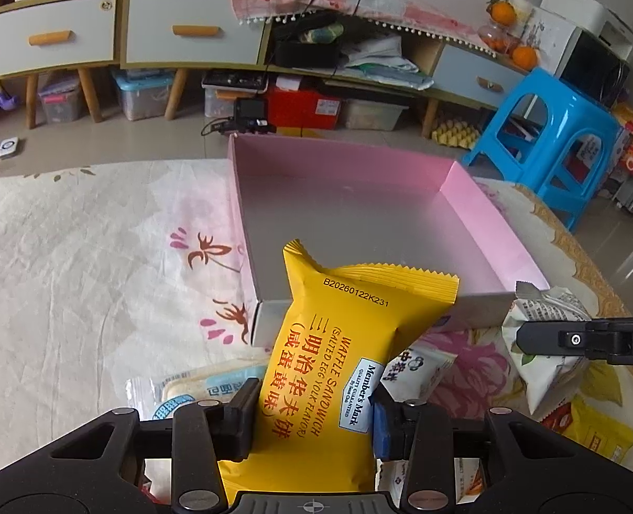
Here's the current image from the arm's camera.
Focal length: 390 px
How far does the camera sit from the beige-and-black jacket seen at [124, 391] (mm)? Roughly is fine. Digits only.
Not in this picture.

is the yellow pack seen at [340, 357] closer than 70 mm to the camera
No.

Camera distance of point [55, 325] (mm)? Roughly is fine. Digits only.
217

